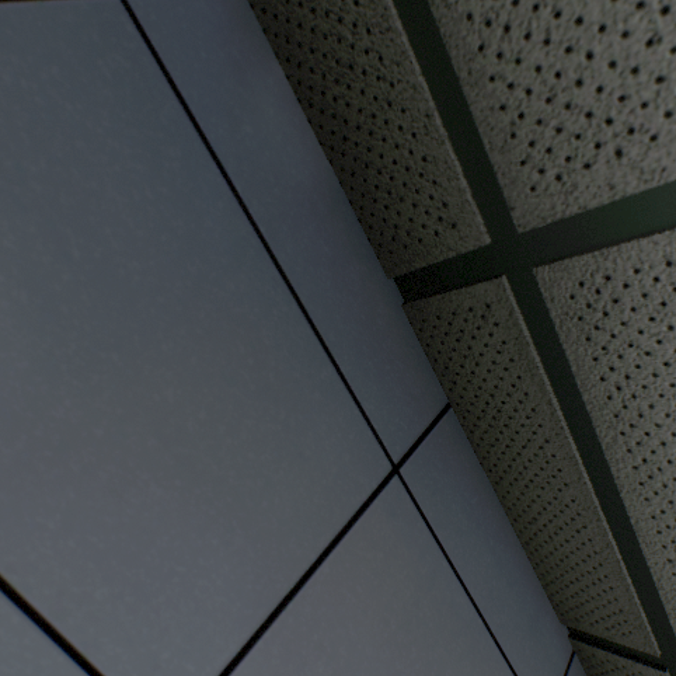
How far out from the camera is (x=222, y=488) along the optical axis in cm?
62

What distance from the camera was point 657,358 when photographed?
60cm

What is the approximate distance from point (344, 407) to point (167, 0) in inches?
25.3

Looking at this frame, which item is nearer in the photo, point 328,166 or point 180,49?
point 180,49

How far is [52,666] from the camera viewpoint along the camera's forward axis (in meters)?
0.48

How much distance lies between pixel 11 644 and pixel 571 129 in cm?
84

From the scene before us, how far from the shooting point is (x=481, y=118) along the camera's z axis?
605 mm

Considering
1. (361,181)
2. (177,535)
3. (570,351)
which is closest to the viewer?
(177,535)

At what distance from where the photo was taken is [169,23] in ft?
2.23

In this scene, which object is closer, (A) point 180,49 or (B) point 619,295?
(B) point 619,295

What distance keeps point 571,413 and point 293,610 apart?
560 millimetres

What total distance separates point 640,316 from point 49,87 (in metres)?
0.79

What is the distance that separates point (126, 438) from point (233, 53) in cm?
59

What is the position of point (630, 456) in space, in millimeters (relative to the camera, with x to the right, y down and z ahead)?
(491, 199, 700)

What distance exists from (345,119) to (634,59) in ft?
1.36

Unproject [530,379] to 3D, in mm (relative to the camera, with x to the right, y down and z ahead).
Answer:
(341, 74, 759)

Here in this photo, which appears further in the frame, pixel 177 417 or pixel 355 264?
pixel 355 264

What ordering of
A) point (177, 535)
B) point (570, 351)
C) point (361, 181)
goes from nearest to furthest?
point (177, 535) → point (570, 351) → point (361, 181)

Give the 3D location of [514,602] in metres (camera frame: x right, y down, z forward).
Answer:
(0.41, 0.61, 0.97)

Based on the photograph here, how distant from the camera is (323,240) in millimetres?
787

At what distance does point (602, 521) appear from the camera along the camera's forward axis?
2.66 ft

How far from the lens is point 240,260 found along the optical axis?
688 millimetres

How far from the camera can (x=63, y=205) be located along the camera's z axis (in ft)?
1.85
